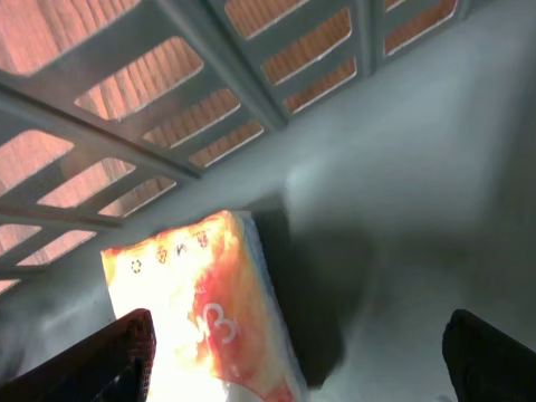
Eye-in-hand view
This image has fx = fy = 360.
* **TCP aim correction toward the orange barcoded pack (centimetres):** left 3.3, up 0.1
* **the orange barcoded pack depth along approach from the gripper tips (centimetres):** 2.3
